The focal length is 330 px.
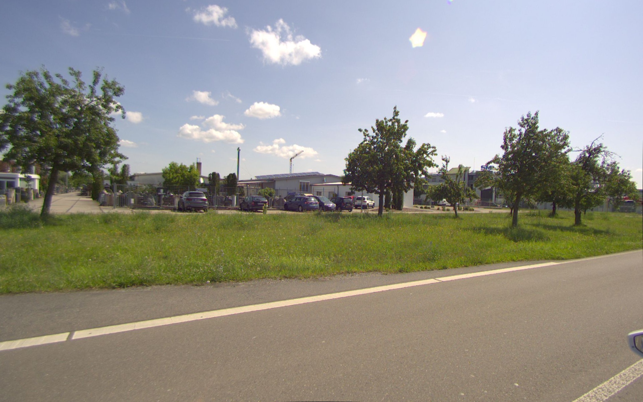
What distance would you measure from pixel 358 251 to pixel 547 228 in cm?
1313

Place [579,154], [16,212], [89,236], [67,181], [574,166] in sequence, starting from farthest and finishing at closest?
1. [579,154]
2. [574,166]
3. [67,181]
4. [16,212]
5. [89,236]

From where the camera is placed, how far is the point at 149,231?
10559mm

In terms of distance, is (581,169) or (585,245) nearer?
(585,245)

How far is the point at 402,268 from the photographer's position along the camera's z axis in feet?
25.1

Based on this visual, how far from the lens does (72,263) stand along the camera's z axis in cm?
672

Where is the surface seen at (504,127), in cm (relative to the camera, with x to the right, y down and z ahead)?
(964, -387, 1758)

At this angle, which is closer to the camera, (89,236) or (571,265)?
(571,265)

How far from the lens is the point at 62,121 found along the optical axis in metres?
11.8

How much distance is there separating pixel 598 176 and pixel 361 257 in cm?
2007

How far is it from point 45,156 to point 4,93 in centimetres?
244

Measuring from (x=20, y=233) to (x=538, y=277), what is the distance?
1320cm

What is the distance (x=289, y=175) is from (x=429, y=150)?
45.1 m

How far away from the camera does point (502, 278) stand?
6.80m

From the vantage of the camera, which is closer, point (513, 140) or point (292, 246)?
point (292, 246)

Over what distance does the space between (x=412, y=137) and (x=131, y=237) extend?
16.9m

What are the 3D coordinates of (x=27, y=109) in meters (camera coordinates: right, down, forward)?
(-10.33, -3.16, 11.51)

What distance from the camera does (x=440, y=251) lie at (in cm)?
917

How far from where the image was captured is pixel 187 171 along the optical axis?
47732 mm

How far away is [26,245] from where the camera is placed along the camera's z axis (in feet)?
25.6

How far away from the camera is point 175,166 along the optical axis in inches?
1884

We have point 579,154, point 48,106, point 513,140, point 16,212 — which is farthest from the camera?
point 579,154

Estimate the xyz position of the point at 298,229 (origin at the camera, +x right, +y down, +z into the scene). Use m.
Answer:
(-0.87, 0.87, 11.30)
